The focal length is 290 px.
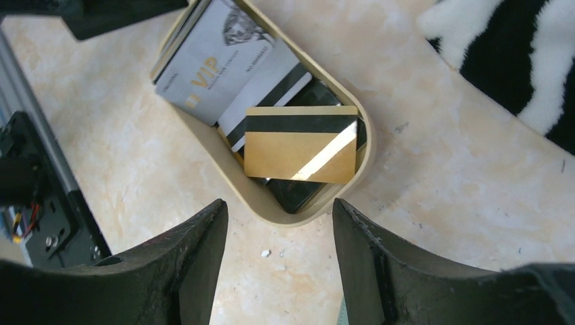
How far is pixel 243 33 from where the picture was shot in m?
0.221

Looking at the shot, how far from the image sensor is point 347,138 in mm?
201

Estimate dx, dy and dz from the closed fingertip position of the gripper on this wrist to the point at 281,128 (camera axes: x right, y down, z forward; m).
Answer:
(-0.001, -0.047, 0.069)

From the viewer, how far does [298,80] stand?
0.215 m

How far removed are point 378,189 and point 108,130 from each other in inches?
11.87

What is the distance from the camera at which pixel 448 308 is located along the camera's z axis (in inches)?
1.99

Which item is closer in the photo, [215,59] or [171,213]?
[215,59]

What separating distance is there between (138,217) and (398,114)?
0.272 metres

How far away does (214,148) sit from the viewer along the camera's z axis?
22.9cm

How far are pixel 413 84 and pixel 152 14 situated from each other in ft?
0.663

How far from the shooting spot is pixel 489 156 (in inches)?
7.14

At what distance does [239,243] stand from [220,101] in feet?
0.404

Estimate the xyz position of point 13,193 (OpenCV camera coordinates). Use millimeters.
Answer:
(-319, 34, 338)

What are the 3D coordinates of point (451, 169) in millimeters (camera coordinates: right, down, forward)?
(106, 3, 190)

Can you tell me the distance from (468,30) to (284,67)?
4.77 inches

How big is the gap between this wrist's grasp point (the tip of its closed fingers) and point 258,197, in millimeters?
72

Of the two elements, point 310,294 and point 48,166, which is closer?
point 310,294

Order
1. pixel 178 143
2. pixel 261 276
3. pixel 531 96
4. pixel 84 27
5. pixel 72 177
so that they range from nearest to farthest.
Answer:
pixel 531 96 → pixel 84 27 → pixel 261 276 → pixel 178 143 → pixel 72 177

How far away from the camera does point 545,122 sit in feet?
0.520

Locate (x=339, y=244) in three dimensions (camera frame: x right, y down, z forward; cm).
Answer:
(2.3, 3.6, 13.3)

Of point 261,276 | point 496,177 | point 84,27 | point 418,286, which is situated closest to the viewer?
point 418,286

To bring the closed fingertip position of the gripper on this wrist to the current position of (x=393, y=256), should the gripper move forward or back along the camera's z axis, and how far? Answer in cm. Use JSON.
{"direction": "back", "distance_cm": 7.2}

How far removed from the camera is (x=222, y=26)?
0.214m

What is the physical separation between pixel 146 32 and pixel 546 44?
0.334 m

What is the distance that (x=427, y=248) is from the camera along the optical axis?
0.638ft

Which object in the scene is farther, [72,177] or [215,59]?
[72,177]

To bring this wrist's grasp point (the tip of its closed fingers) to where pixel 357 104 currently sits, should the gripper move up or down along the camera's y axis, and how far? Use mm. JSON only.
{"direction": "up", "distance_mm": 55}
